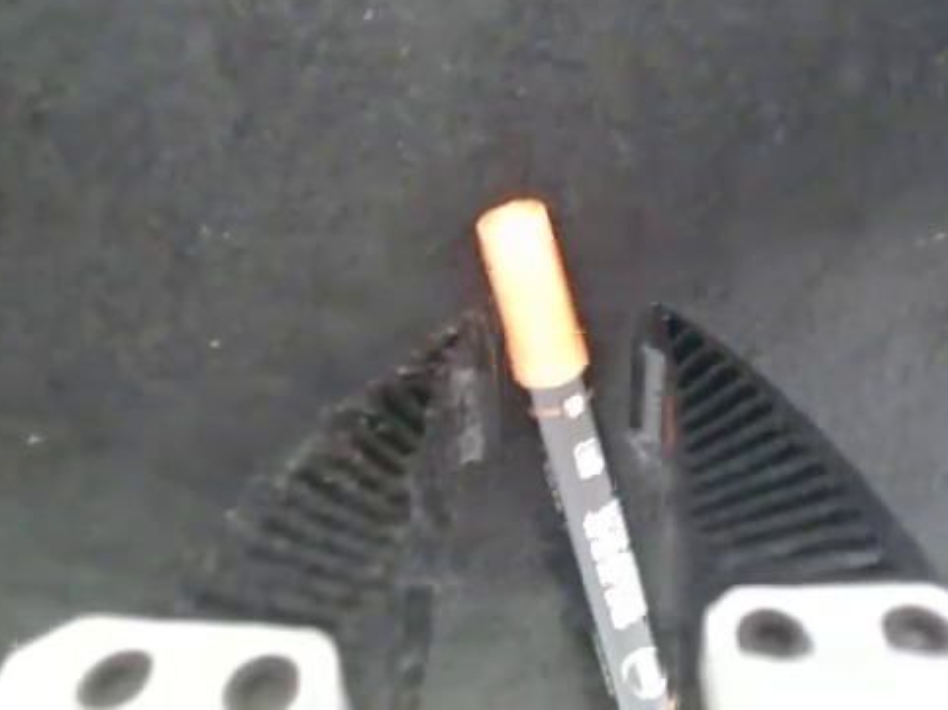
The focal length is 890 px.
Question: I'd like to know the width of the orange cap.
Answer: 0.011 m

Question: how far between the orange cap seen at (528,287) and the pen seen at (587,514)
Answer: 0.038 m

Question: how long is the orange cap
Answer: 0.028 m

